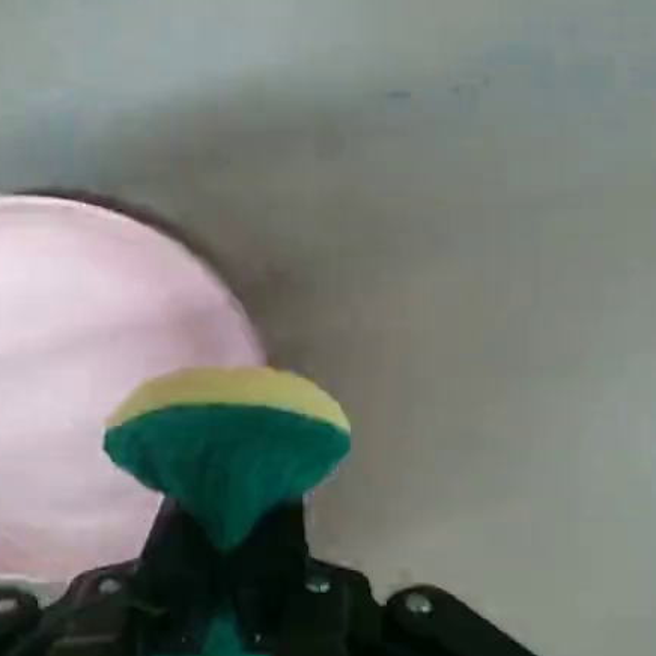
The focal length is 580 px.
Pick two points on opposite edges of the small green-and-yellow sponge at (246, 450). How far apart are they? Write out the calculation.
Actual span: about 4.6 cm
Endpoints: (160, 378), (302, 496)
Span in pixels = sqrt((302 - 160)^2 + (496 - 378)^2) = 185 px
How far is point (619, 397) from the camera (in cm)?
33.1
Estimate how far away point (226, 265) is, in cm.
27.6
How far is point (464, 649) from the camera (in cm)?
8.9
